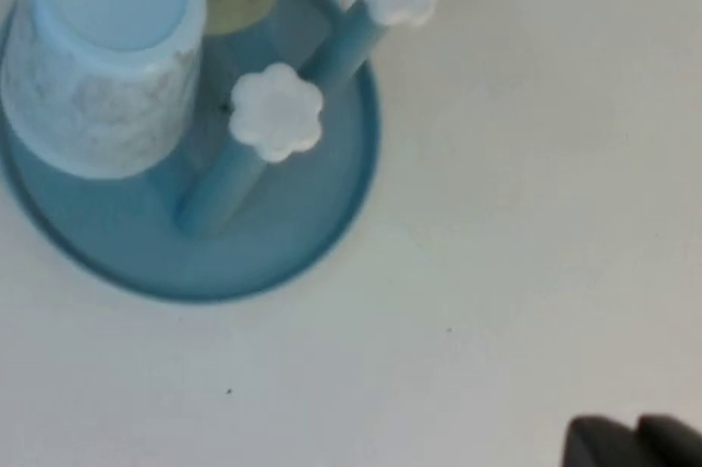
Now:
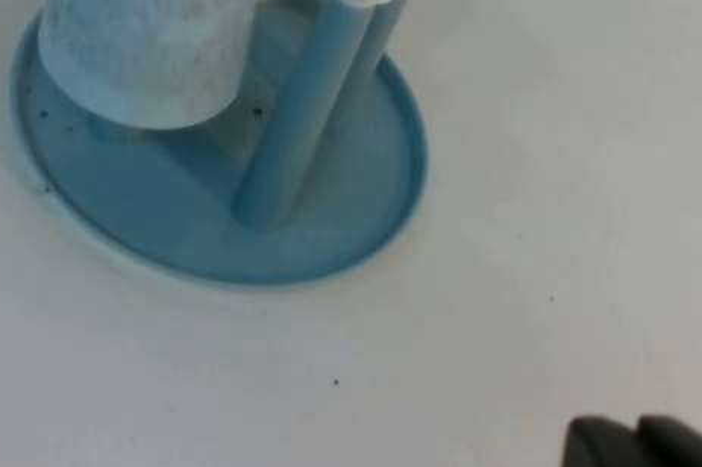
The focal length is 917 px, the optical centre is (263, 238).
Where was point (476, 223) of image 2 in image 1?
[406, 245]
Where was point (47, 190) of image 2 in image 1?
[5, 181]
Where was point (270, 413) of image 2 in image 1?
[166, 411]
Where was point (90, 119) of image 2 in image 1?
hidden
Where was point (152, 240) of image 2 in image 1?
[95, 239]
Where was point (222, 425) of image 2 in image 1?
[122, 418]
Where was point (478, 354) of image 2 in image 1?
[367, 375]
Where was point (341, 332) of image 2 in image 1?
[248, 343]
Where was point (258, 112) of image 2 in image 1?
[223, 111]
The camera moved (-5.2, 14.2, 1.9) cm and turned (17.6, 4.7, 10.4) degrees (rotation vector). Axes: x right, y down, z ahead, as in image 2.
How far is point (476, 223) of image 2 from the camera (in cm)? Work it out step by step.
Match in image 1: (406, 245)
Lens distortion: small
Corrected for the turn = (406, 245) rotated by (-17.6, -4.7, -10.4) degrees = (360, 513)
Disparity in y = 513 − 223 = 290 px
Pixels from centre = 513 − 238 = 275 px
Depth = (focal length × move down − pixels from centre × move ahead) ÷ disparity = (917 × 14.2 − 275 × 1.9) ÷ 290 = (13021.4 − 522.5) ÷ 290 = 12498.9 ÷ 290 = 43.1 cm
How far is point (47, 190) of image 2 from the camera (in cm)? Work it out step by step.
Match in image 1: (5, 181)
Lens distortion: small
Corrected for the turn = (5, 181) rotated by (-17.6, -4.7, -10.4) degrees = (-70, 527)
Disparity in y = 527 − 190 = 337 px
Pixels from centre = 527 − 238 = 289 px
Depth = (focal length × move down − pixels from centre × move ahead) ÷ disparity = (917 × 14.2 − 289 × 1.9) ÷ 337 = (13021.4 − 549.1) ÷ 337 = 12472.3 ÷ 337 = 37.0 cm
